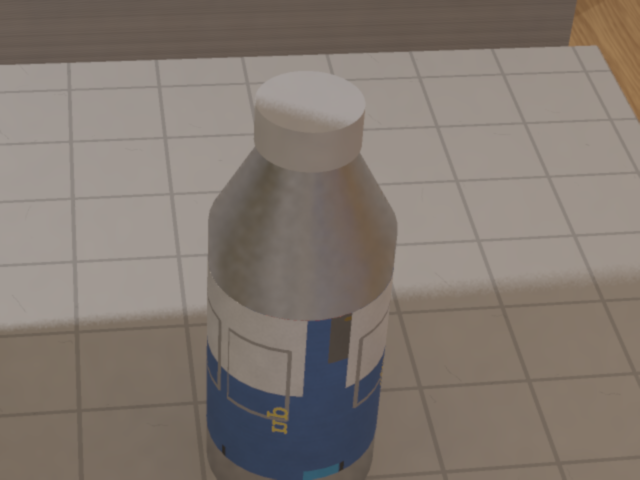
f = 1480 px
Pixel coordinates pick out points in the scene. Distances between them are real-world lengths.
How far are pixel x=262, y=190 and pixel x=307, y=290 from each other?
30 mm.
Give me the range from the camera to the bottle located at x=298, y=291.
409 mm.
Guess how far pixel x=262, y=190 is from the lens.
406 mm.
